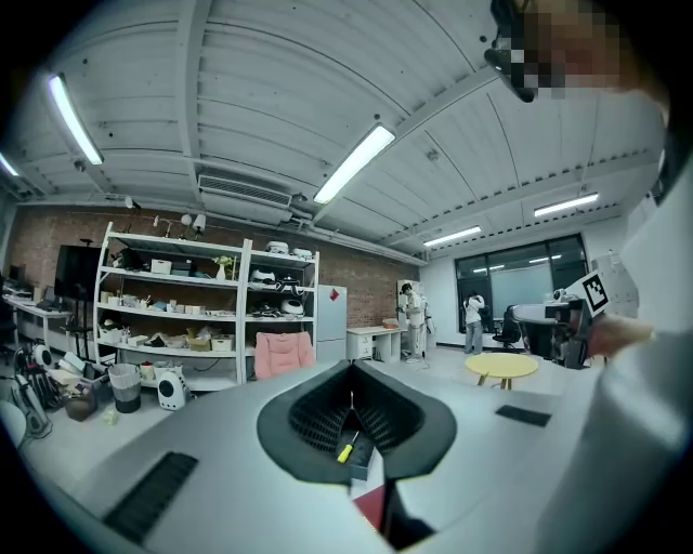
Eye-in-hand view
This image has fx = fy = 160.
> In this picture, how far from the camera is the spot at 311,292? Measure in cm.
Seen from the camera, the spot at 311,292 lies at a depth of 244.7 cm.
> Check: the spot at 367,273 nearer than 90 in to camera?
no
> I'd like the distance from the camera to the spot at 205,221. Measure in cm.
Seen from the camera, the spot at 205,221 lies at a depth of 164.7 cm.
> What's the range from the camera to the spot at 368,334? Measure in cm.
Measured from the camera, the spot at 368,334 is 291.6 cm away.
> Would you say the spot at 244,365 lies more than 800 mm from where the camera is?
yes
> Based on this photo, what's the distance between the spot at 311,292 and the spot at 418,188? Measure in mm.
The direct distance between the spot at 311,292 and the spot at 418,188 works out to 2269 mm.
